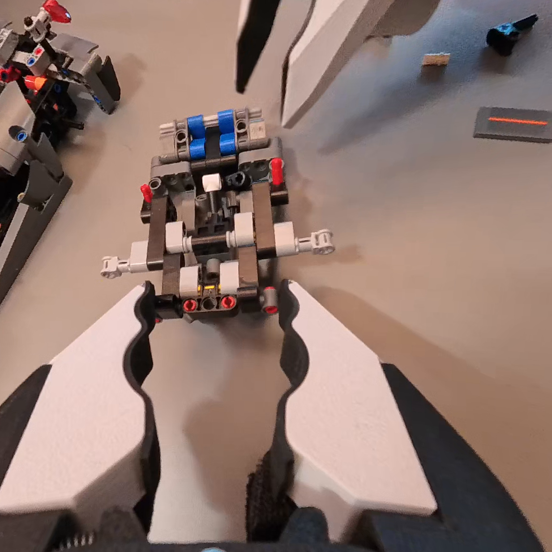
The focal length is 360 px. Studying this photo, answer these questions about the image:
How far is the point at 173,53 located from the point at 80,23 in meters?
0.093

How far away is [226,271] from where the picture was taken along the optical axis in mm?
151

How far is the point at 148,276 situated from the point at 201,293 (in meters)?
0.057

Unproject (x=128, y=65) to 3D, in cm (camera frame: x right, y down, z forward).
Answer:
(-10.5, -14.3, 25.7)

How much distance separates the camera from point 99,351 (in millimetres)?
87

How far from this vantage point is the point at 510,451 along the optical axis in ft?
0.492

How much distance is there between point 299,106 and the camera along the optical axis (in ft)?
0.552

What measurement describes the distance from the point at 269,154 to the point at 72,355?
144 millimetres

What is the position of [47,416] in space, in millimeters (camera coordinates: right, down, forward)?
(-49, 30, 66)

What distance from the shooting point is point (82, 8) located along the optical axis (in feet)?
0.939

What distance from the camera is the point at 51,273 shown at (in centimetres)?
19.6

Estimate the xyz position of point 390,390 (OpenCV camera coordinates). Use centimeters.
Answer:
(2.5, 2.7, 8.6)

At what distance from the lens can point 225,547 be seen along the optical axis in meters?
0.047

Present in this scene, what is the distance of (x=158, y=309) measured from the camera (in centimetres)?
13.9

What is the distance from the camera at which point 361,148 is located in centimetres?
21.3
